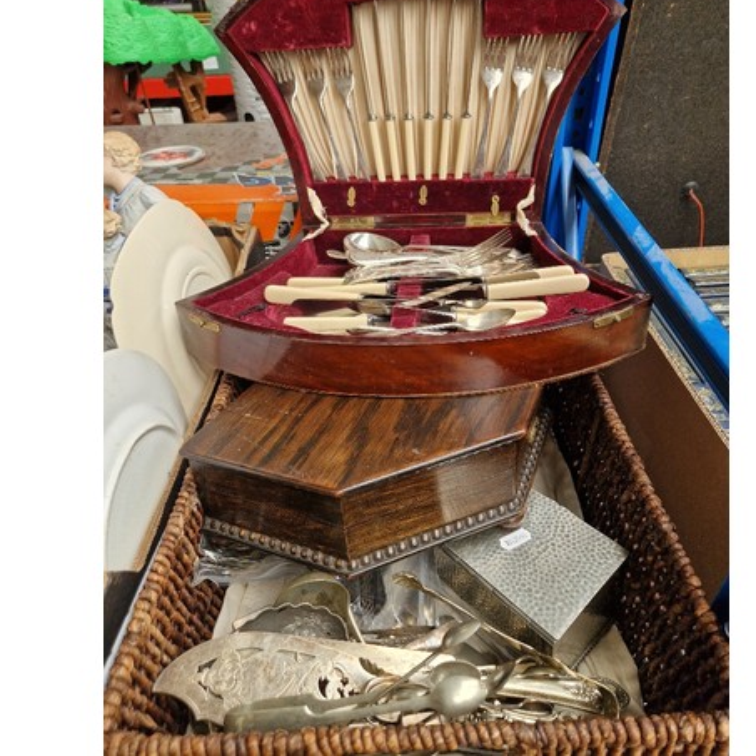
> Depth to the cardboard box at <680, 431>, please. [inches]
31.3in.
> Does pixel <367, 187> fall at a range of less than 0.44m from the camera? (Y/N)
N.
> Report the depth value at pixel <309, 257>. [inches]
38.3in.
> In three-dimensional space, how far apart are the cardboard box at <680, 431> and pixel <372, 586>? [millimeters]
344mm.
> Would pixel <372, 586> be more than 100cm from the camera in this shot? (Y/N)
N.
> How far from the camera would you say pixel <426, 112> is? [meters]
0.947m.
